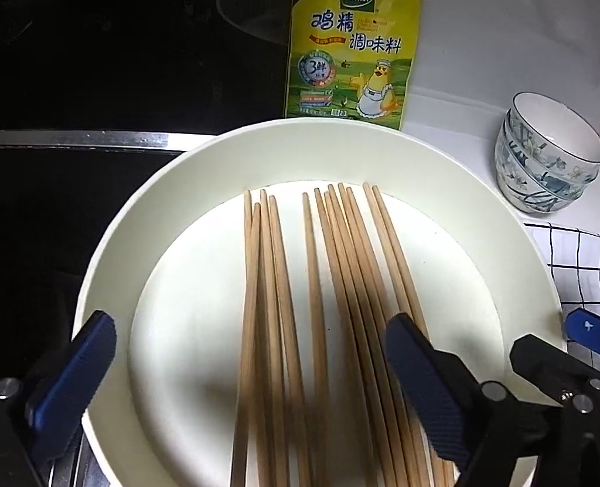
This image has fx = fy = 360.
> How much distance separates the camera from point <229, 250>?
24.7 centimeters.
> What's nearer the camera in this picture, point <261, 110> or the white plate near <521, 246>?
The white plate near <521, 246>.
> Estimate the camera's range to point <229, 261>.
24.2 centimeters.
